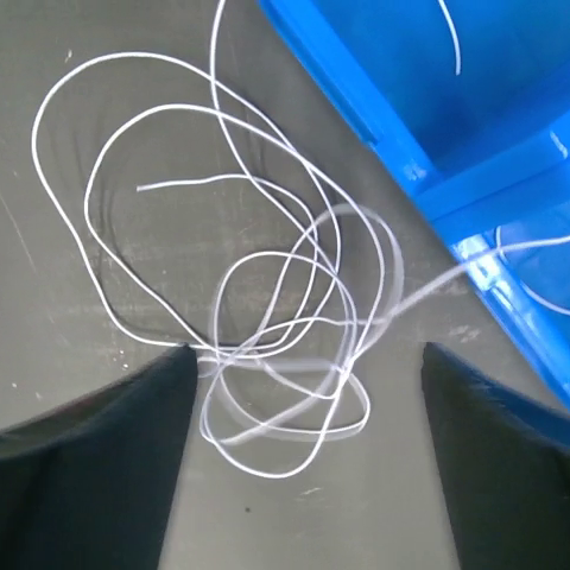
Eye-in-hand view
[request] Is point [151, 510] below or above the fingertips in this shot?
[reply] Below.
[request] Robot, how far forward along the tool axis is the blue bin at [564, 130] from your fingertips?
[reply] Around 3.5 cm.
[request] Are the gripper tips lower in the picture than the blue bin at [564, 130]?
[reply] Yes.
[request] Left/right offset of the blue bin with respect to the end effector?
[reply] Right by 7.2 cm.
